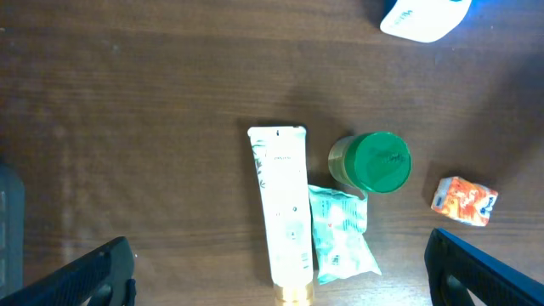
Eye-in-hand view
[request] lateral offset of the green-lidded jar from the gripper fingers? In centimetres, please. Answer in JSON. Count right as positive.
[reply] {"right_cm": 10}
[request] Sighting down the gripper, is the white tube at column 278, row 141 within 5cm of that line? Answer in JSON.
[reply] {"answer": false}
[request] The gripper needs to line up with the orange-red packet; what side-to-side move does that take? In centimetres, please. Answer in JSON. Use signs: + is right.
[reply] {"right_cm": 26}
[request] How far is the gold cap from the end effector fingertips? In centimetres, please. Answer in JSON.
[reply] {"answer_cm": 26}
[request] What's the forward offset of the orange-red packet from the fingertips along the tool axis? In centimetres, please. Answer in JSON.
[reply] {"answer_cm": 23}
